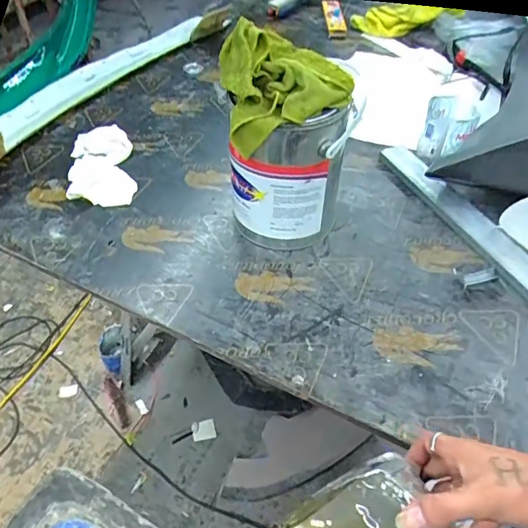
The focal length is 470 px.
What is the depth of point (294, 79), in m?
0.56
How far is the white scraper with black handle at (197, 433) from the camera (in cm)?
141.9
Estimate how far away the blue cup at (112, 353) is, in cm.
153.1
